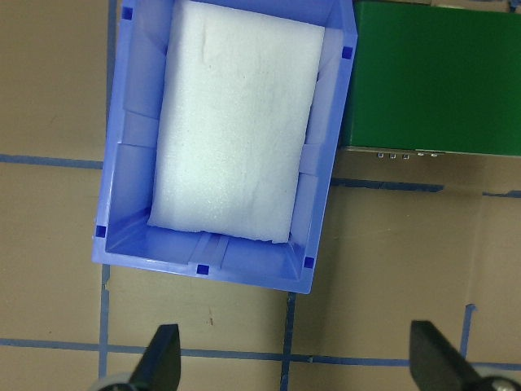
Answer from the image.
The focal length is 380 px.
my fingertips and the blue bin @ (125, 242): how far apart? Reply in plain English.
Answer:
The separation between the fingertips and the blue bin @ (125, 242) measures 258 mm.
